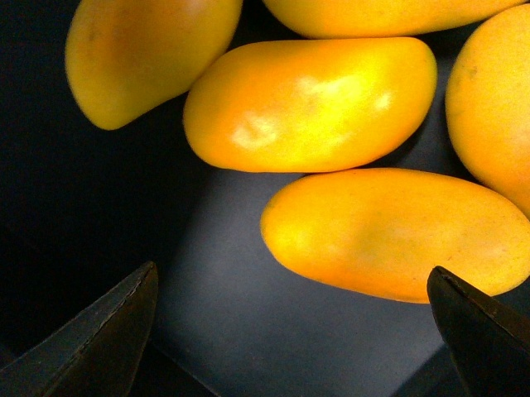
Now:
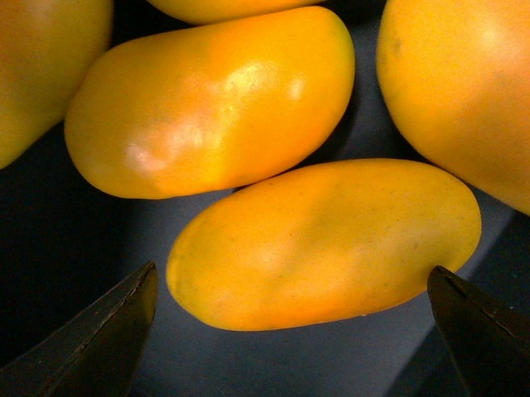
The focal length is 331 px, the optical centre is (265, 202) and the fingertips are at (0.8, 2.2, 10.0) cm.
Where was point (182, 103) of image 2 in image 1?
[291, 98]
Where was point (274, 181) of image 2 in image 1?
[356, 172]
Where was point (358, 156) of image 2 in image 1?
[420, 168]
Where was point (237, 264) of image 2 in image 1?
[311, 226]
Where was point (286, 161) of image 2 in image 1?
[361, 159]
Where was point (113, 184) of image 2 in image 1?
[214, 154]
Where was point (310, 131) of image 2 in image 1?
[387, 138]
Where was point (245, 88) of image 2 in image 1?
[346, 95]
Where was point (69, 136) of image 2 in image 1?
[188, 110]
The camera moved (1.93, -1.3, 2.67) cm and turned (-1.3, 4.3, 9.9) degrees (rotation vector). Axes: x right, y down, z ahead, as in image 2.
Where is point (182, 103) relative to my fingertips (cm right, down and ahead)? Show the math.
In image 1: (291, 98)
Lens distortion: small
Corrected for the turn = (291, 98) rotated by (1.3, -4.3, -9.9) degrees = (247, 89)
Shift in x = 247 - 182 = 65 px
Pixels from centre = 247 - 265 = -18 px
Depth = (focal length · move right - pixels from centre · move ahead) / shift = (331 · 1.93 - (-18) · 2.67) / 65 = (638.83 - (-48.06)) / 65 = 686.89 / 65 = 10.6 cm
Right of the camera = (x - centre x) · depth / focal length = (182 - 265) · 10.6 / 331 = -2.7 cm
Down from the camera = (y - centre y) · depth / focal length = (103 - 202) · 10.6 / 331 = -3.2 cm
From the fingertips = (right, down, depth) - fingertips = (-2.7, -3.2, 10.6) - (0.8, 2.2, 10.0) = (-3.5, -5.4, 0.6) cm
Is that point where the fingertips would close? no
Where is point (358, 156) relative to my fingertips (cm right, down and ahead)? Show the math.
In image 1: (420, 168)
Lens distortion: small
Corrected for the turn = (420, 168) rotated by (1.3, -4.3, -9.9) degrees = (383, 138)
Shift in x = 383 - 358 = 25 px
Pixels from centre = 383 - 265 = 118 px
Depth = (focal length · move right - pixels from centre · move ahead) / shift = (331 · 1.93 - 118 · 2.67) / 25 = (638.83 - 315.06) / 25 = 323.77 / 25 = 13.0 cm
Right of the camera = (x - centre x) · depth / focal length = (358 - 265) · 13.0 / 331 = 3.7 cm
Down from the camera = (y - centre y) · depth / focal length = (156 - 202) · 13.0 / 331 = -1.8 cm
From the fingertips = (right, down, depth) - fingertips = (3.7, -1.8, 13.0) - (0.8, 2.2, 10.0) = (2.9, -4.0, 3.0) cm
Is that point where the fingertips would close? no
